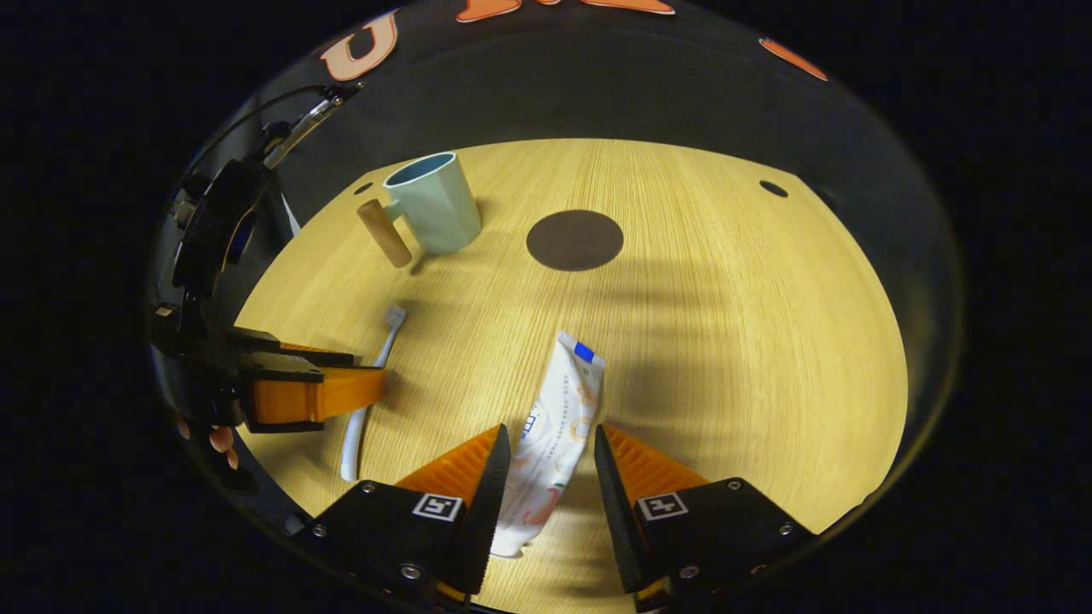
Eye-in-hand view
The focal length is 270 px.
What's the actual width across the dark brown round coaster in cm? Return JSON.
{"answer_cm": 9.8}
Does the round wooden handle or the dark brown round coaster sit farther from the camera? Return JSON.
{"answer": "dark brown round coaster"}
